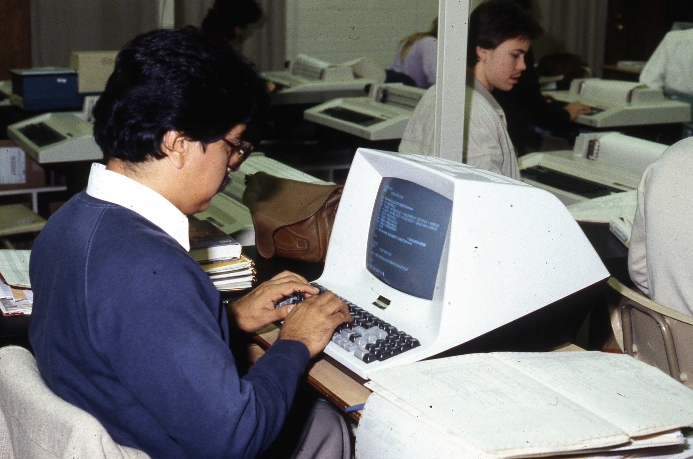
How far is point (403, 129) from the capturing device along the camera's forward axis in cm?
317

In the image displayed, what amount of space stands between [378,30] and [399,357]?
16.9 ft

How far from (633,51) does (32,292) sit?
6846 millimetres

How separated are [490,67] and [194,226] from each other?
46.6 inches

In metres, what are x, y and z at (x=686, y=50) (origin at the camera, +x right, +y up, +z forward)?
(1.97, 1.04, 3.96)

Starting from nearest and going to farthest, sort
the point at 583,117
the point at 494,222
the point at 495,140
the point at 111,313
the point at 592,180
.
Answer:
the point at 111,313 → the point at 494,222 → the point at 495,140 → the point at 592,180 → the point at 583,117

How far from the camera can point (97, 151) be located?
2.92 metres

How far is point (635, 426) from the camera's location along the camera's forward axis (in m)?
0.81

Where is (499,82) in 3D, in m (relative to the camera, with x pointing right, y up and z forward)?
(0.50, 0.48, 2.24)

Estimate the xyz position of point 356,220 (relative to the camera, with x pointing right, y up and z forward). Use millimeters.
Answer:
(18, 16, 1271)

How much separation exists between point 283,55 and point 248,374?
5076mm

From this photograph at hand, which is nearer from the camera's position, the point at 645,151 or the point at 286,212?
the point at 286,212

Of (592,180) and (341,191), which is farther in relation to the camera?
(592,180)

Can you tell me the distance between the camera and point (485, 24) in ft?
7.23

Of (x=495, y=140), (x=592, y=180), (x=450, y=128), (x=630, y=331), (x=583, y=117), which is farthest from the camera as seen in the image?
(x=583, y=117)

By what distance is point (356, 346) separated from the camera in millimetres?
1034

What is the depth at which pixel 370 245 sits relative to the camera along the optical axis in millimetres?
1260

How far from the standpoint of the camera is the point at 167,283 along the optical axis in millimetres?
789

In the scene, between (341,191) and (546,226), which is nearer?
(546,226)

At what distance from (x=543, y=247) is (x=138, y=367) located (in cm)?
62

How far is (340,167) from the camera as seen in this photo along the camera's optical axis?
11.3ft

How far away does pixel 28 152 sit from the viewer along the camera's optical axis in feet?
9.66

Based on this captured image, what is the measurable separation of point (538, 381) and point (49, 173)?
11.3 ft
